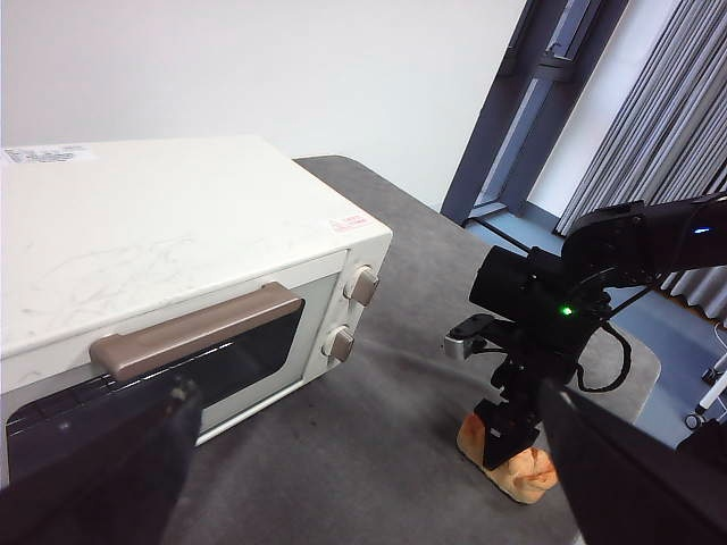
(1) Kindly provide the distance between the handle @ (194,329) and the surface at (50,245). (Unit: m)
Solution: 0.100
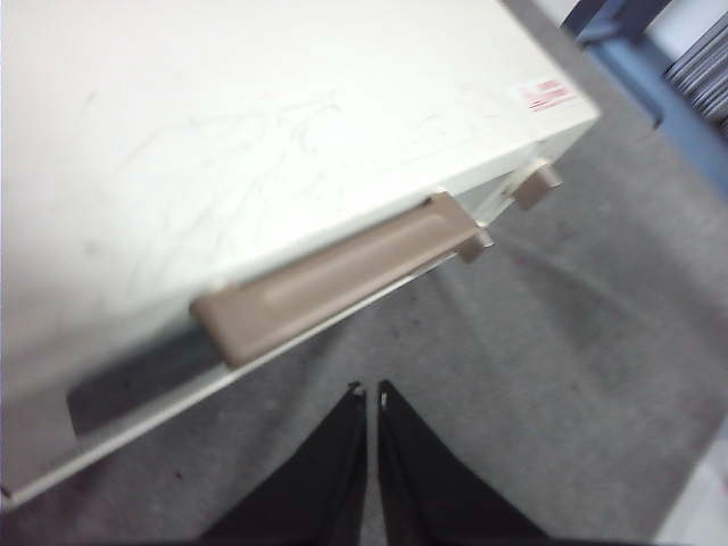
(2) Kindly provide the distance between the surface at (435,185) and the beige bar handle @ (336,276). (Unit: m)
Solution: 0.069
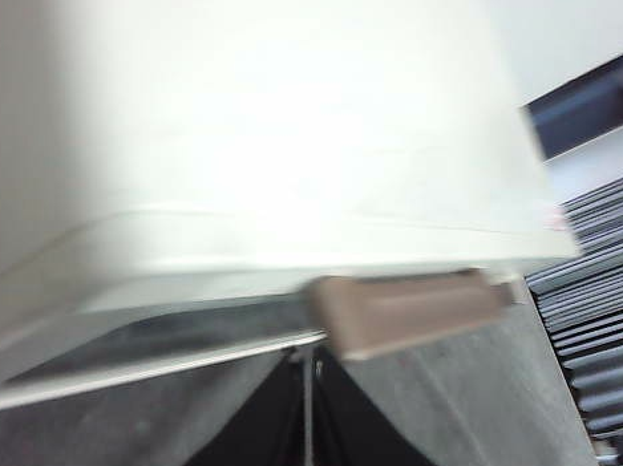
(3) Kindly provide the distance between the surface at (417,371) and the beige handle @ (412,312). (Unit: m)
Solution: 0.400
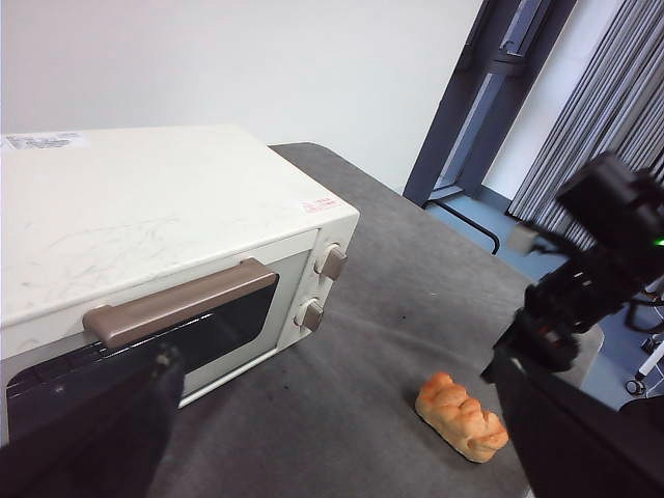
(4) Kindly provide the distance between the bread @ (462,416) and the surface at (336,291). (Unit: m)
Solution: 0.262
